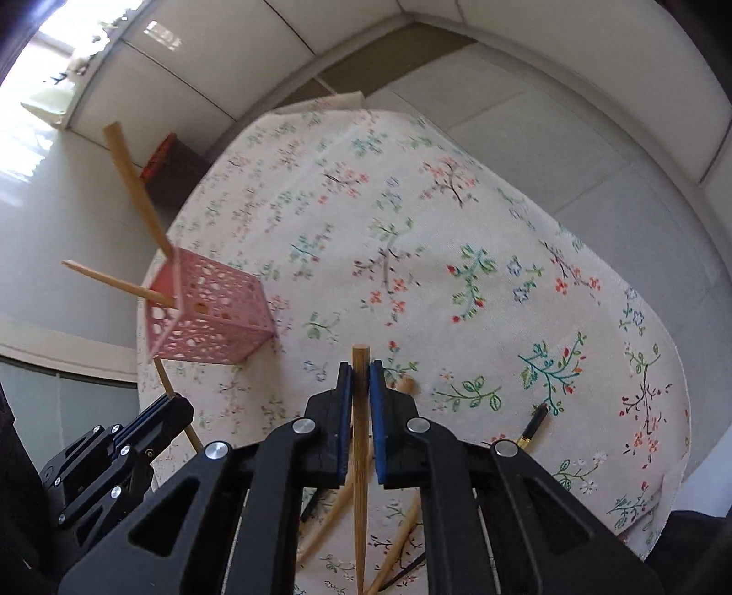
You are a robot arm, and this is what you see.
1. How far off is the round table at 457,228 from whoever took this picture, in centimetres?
Around 19.1 centimetres.
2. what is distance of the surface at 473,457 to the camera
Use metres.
The camera is 0.068 metres from the surface at 473,457.
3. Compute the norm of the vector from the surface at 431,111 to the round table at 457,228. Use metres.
Just about 0.556 metres.
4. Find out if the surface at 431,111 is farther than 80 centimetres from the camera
No.
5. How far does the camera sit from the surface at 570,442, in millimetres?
The camera is 122 millimetres from the surface at 570,442.
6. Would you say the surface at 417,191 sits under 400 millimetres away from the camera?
Yes.
